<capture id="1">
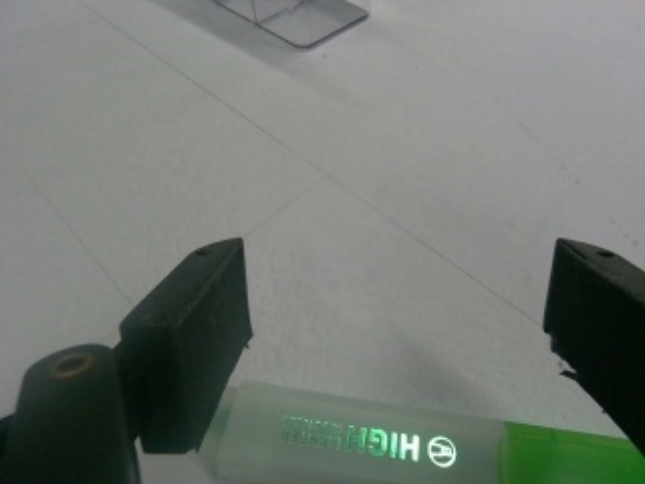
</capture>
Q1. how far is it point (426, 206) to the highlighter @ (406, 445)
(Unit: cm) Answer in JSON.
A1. {"estimate_cm": 9.8}

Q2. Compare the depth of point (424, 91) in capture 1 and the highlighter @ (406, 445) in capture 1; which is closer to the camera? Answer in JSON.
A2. {"estimate": "highlighter @ (406, 445) in capture 1"}

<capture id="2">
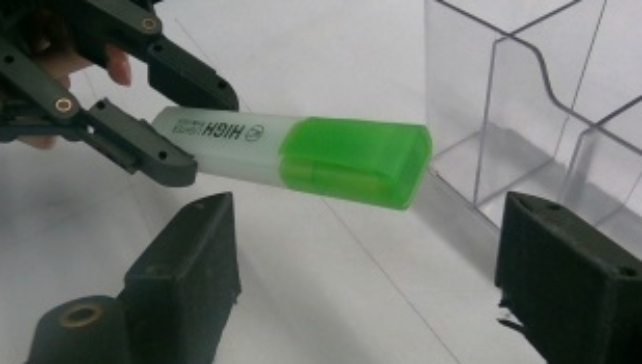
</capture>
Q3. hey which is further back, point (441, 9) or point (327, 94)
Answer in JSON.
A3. {"estimate": "point (327, 94)"}

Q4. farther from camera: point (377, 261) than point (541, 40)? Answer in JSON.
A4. {"estimate": true}

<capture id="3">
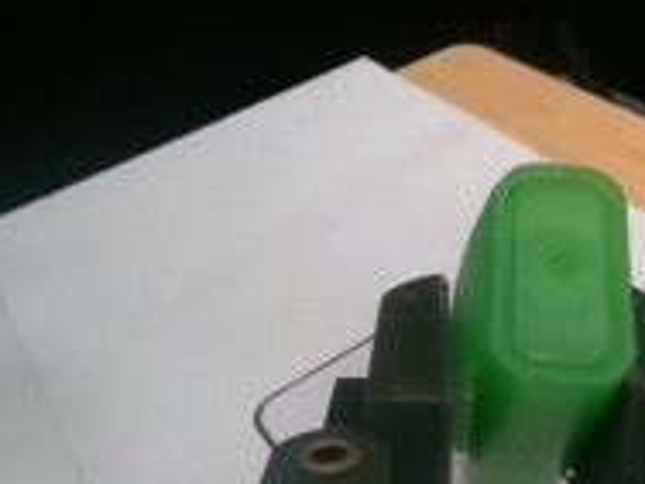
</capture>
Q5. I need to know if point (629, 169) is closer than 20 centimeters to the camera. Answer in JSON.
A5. {"estimate": false}

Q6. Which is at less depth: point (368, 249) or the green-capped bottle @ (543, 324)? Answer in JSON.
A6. {"estimate": "green-capped bottle @ (543, 324)"}

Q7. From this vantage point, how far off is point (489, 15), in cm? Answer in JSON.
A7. {"estimate_cm": 129.9}

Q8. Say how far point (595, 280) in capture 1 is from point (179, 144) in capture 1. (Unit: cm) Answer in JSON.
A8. {"estimate_cm": 18.8}

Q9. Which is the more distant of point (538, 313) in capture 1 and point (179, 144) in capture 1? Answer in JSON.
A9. {"estimate": "point (179, 144) in capture 1"}

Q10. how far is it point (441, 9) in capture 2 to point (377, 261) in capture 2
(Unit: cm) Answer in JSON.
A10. {"estimate_cm": 11.6}

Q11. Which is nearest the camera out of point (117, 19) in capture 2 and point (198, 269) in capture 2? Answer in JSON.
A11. {"estimate": "point (198, 269) in capture 2"}

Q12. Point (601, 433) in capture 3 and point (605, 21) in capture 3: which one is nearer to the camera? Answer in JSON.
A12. {"estimate": "point (601, 433) in capture 3"}

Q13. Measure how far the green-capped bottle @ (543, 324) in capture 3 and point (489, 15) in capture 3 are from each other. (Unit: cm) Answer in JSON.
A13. {"estimate_cm": 131.5}

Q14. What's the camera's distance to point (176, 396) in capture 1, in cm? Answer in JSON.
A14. {"estimate_cm": 7.0}

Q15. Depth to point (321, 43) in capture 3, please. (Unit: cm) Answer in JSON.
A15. {"estimate_cm": 110.9}

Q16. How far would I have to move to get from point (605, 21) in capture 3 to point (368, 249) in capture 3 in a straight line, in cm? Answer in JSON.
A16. {"estimate_cm": 121.0}

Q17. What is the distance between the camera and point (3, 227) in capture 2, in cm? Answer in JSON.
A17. {"estimate_cm": 28.4}

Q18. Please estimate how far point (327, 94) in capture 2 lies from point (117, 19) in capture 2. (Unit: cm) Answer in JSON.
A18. {"estimate_cm": 17.0}

